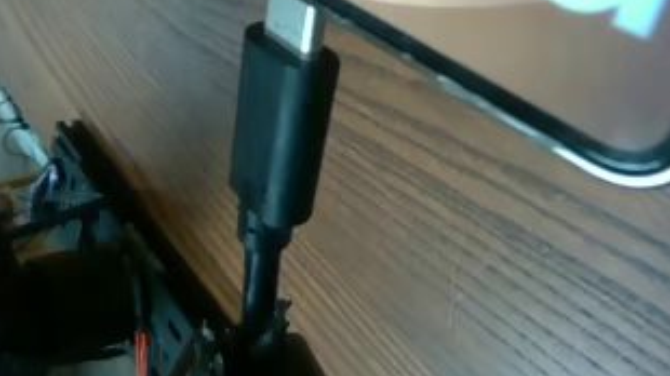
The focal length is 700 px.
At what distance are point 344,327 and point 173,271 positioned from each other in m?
0.13

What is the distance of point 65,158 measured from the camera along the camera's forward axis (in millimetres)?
514

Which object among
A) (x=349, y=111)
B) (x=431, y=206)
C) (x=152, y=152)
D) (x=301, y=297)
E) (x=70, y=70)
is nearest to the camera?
(x=431, y=206)

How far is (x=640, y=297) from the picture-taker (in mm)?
252

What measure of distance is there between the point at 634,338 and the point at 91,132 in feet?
1.33

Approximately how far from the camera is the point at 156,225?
0.47 meters

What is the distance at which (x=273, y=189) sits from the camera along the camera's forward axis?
8.9 cm

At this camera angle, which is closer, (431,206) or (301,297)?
(431,206)

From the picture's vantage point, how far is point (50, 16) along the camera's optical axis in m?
0.56

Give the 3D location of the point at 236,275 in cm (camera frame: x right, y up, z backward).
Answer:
(-5.8, -5.0, -41.1)

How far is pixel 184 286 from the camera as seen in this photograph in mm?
426

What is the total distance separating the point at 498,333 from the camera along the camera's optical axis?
29.3cm

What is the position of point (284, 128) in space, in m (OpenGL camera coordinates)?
(-0.006, 0.007, -0.085)

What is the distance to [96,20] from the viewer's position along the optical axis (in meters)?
0.50

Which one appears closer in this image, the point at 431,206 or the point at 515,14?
the point at 515,14

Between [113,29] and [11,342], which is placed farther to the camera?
[113,29]

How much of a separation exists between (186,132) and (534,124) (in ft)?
1.32

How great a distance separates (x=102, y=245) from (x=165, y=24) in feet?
0.48

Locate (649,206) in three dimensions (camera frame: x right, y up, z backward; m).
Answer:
(0.104, -0.005, -0.246)

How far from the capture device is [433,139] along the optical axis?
30.2 centimetres

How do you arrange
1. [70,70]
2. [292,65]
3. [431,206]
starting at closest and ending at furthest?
[292,65] → [431,206] → [70,70]

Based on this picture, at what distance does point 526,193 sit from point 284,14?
0.692 feet

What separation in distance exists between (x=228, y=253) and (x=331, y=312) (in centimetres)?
8.7
